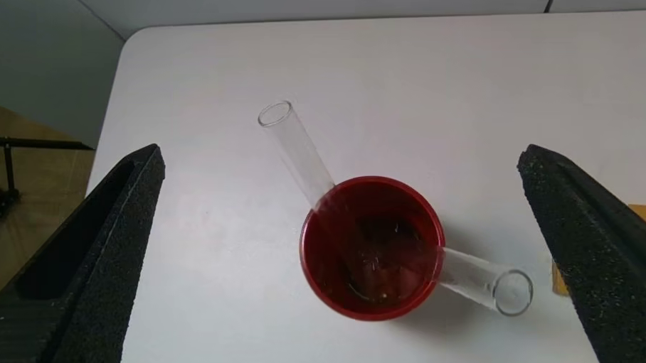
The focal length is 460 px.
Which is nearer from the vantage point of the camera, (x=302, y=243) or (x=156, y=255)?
(x=302, y=243)

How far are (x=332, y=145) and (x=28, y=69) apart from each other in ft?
1.631

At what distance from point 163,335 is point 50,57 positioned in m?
0.410

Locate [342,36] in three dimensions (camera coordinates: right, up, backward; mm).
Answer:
(17, 131, -411)

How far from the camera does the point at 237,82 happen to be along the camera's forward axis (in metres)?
0.422

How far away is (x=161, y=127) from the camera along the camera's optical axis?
0.427m

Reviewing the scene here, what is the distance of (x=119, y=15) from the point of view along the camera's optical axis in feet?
1.459

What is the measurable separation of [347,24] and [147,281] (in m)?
0.287

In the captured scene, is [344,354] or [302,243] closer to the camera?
[302,243]

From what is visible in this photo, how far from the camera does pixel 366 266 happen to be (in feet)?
0.986

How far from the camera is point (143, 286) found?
1.273 feet

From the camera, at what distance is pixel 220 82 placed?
426 mm

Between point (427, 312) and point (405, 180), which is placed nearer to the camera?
point (427, 312)

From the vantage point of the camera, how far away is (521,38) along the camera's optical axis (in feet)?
1.232

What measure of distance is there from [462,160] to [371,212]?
3.37 inches

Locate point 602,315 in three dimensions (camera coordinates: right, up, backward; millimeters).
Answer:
(54, -26, -91)

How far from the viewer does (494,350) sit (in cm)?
32.1
